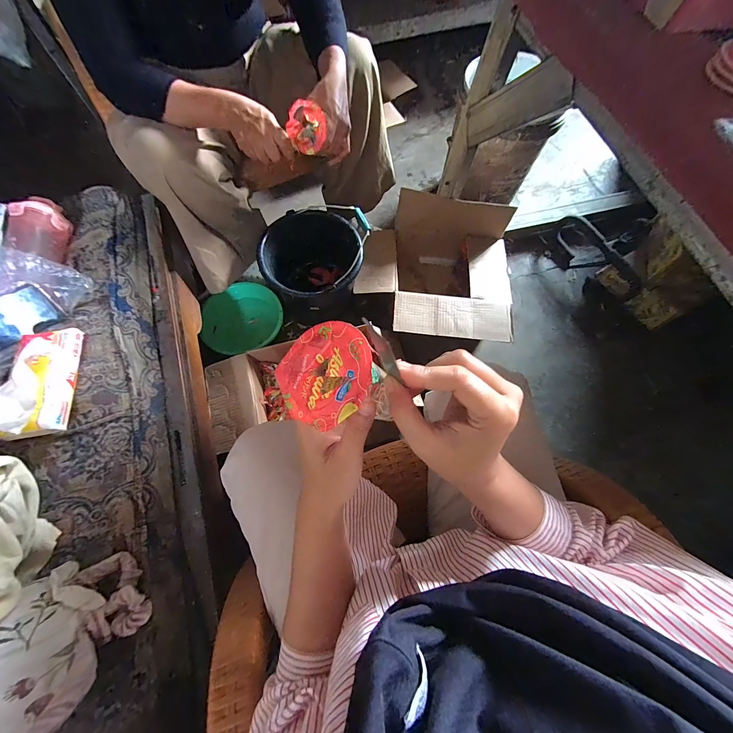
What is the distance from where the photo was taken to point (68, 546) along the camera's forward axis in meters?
0.442

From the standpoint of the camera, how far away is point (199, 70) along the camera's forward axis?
26.75 inches

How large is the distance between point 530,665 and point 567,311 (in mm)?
1086

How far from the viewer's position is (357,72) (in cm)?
64.6

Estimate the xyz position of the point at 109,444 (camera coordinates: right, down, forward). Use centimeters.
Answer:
(-41.2, 12.5, 49.8)

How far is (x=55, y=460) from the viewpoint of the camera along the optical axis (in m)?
0.495

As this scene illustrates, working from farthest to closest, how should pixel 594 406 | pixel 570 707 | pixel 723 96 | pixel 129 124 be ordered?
pixel 594 406 → pixel 129 124 → pixel 723 96 → pixel 570 707

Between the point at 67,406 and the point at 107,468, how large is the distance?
124 mm

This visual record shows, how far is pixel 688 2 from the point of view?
33.4 centimetres

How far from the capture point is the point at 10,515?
0.404 m

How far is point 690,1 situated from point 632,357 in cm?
83.7

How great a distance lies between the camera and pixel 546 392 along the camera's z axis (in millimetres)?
925

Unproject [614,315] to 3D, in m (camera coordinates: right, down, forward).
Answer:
(0.816, -0.169, 1.021)

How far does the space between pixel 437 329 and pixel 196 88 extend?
2.249 feet

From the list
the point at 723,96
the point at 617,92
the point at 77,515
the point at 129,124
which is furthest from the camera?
the point at 129,124

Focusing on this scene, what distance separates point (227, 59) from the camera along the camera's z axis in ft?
2.269

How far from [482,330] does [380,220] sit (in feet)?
2.129

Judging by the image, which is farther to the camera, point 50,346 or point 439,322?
point 439,322

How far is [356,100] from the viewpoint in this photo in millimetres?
670

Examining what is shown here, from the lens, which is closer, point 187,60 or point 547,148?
point 187,60

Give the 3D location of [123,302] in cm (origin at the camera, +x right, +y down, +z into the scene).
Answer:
(-46.1, -12.2, 58.8)

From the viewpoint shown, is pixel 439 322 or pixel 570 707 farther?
pixel 439 322

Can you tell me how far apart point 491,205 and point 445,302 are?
1.003 feet
